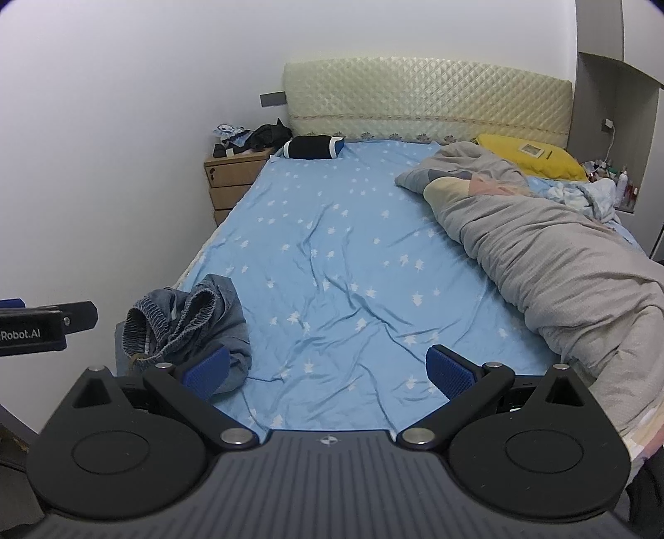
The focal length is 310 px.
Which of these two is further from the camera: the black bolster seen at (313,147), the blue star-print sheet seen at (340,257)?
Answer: The black bolster
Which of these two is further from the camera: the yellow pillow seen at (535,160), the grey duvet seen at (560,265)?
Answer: The yellow pillow
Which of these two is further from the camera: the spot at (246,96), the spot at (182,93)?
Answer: The spot at (246,96)
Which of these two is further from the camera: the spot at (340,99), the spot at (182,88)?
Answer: The spot at (340,99)
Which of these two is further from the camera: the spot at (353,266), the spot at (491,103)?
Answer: The spot at (491,103)
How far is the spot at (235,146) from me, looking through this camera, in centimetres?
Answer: 161 centimeters
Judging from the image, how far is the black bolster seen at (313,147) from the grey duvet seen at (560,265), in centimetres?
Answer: 129 centimeters
